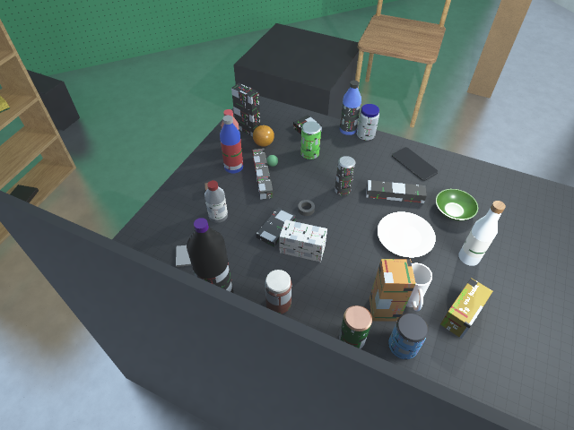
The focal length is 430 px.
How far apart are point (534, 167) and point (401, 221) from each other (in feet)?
5.097

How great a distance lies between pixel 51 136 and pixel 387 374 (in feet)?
7.226

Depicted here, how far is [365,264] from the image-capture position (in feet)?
4.099

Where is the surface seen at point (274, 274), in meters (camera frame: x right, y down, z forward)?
(-0.030, 0.149, 1.085)

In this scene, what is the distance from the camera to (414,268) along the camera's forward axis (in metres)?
1.133

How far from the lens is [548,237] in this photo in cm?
131.3

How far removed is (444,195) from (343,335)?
617mm

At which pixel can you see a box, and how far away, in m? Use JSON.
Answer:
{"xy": [274, 227], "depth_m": 1.307}

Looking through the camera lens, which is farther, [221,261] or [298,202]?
[298,202]

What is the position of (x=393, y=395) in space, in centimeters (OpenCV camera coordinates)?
(16.5, 28.1, 67.4)

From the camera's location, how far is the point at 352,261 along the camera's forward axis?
1.257 meters

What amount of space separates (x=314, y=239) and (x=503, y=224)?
613 millimetres

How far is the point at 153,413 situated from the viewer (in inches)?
63.47

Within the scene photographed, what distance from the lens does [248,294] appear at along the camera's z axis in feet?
3.893

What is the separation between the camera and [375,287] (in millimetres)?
1099

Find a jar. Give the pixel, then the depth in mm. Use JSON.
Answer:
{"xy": [278, 291], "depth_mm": 1057}

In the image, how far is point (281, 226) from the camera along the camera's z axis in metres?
1.310

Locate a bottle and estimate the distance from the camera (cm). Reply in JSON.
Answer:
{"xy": [215, 202], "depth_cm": 127.6}

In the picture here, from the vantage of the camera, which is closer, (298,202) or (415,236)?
(415,236)

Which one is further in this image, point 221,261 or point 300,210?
point 300,210
